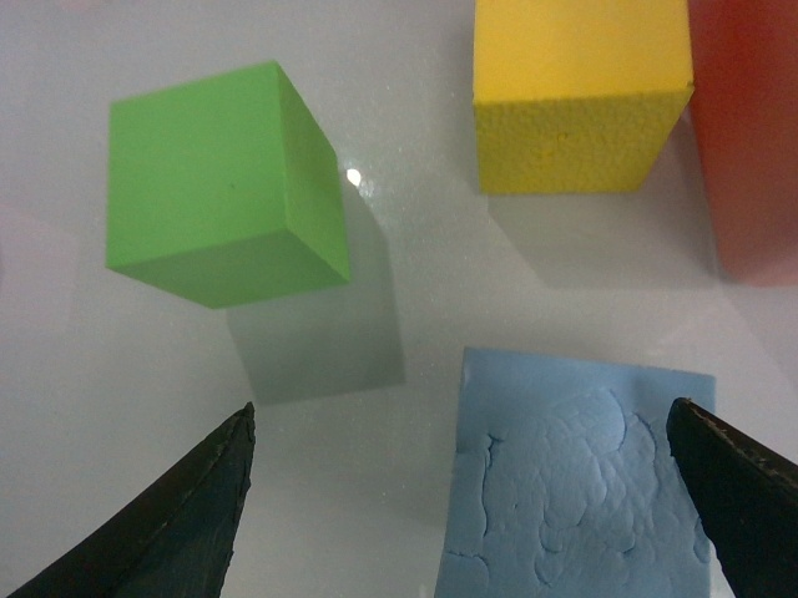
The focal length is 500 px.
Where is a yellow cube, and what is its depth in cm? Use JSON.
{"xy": [580, 94], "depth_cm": 14.0}
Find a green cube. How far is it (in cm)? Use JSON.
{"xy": [218, 187], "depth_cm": 15.4}
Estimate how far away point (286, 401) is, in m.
0.206
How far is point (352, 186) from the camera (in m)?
0.221
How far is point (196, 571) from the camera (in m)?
0.078
